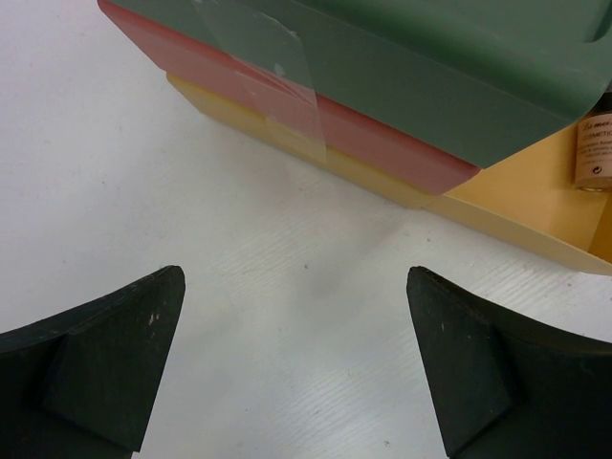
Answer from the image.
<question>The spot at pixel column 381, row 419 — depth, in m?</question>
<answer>Maybe 0.29 m.</answer>
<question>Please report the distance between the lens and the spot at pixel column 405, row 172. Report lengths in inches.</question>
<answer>I'd say 8 in.</answer>
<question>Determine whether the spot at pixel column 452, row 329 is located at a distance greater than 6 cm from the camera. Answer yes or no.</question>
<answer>Yes</answer>
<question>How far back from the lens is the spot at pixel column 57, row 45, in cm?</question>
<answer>About 33 cm.</answer>
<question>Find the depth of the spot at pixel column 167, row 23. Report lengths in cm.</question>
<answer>I'd say 15 cm.</answer>
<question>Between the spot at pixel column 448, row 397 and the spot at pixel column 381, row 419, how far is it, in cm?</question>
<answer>Estimated: 21 cm.</answer>
